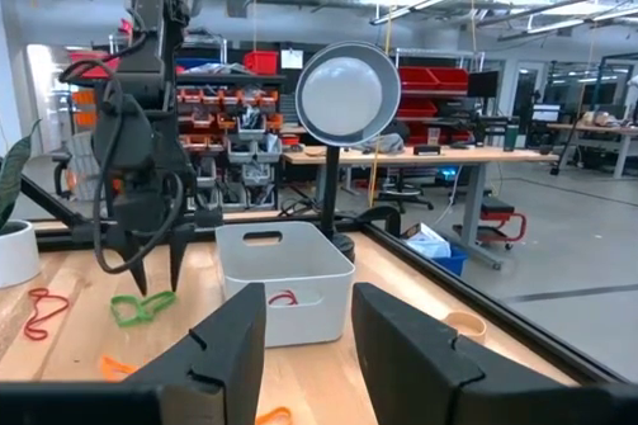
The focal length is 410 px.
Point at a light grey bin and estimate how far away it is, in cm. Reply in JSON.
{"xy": [299, 265], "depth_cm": 60.3}
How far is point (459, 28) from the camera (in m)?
5.05
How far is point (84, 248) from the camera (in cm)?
71.2
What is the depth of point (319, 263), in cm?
55.0
